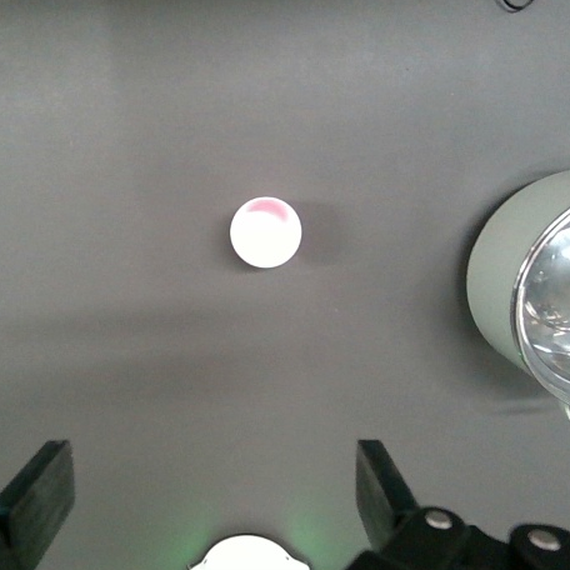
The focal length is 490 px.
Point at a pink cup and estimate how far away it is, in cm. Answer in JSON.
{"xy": [268, 233], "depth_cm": 54.1}
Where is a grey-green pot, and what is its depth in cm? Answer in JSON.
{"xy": [496, 279], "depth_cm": 51.7}
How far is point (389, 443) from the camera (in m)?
0.674
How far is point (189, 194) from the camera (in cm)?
59.6
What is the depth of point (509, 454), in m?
0.669
